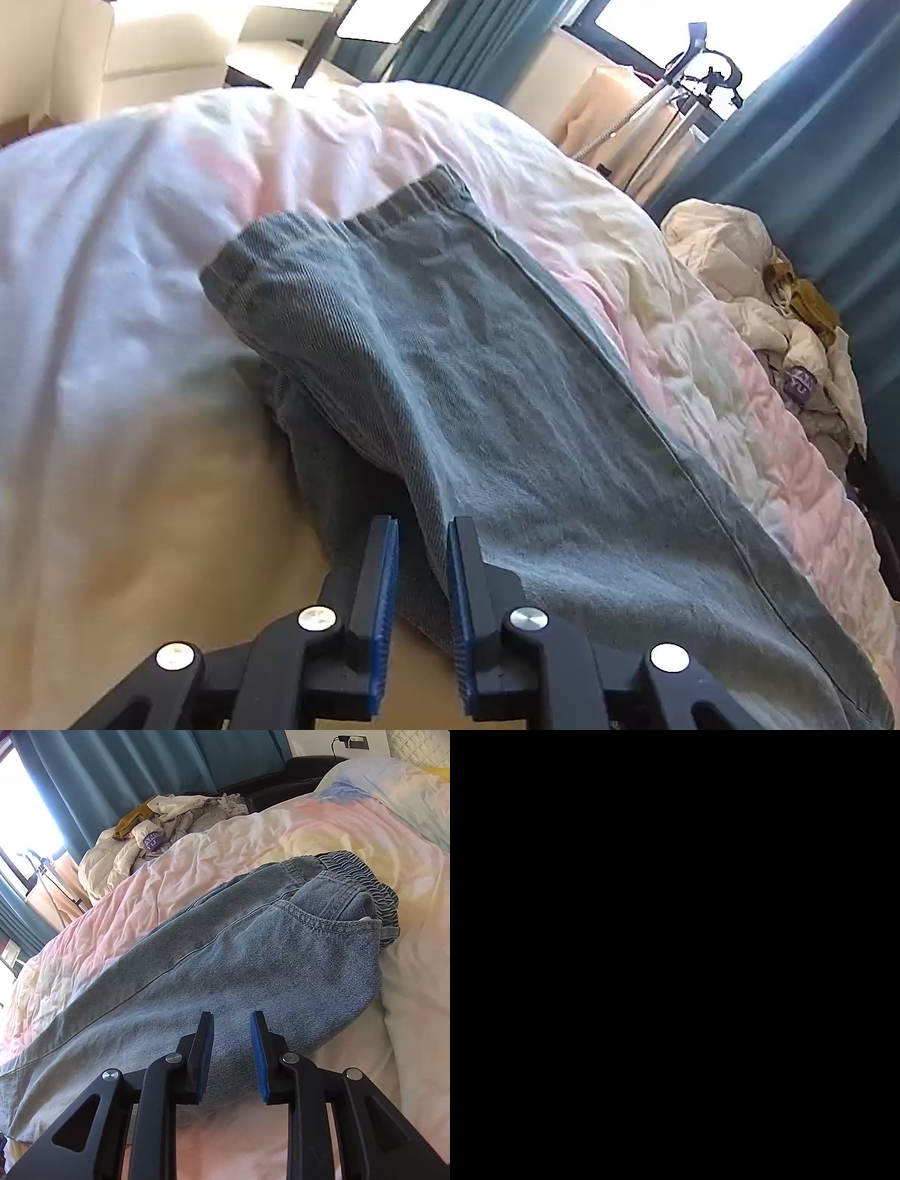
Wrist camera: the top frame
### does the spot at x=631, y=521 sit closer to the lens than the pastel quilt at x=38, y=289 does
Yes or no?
no

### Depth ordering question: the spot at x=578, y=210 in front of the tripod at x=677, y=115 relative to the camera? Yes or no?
yes

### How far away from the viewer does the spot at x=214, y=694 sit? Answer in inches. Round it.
2 in

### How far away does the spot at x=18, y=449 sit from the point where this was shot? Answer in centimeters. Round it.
10 cm

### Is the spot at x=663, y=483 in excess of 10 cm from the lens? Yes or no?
yes

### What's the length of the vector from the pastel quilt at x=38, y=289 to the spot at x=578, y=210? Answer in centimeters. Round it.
48 cm

